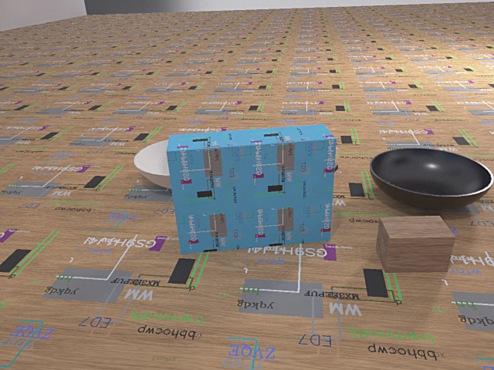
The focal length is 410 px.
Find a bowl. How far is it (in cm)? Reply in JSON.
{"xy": [430, 178], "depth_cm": 75.4}
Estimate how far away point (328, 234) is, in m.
0.600
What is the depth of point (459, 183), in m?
0.720
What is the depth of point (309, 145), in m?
0.533
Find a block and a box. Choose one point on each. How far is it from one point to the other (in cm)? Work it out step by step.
Block: at (414, 244), depth ≈ 51.6 cm
Box: at (252, 187), depth ≈ 55.3 cm
Gap across the image ≈ 21.5 cm
Depth gap = 55.3 - 51.6 = 3.7 cm
Straight-line distance = sqrt(gap across the image^2 + depth gap^2) = sqrt(21.5^2 + 3.7^2) = 21.8 cm
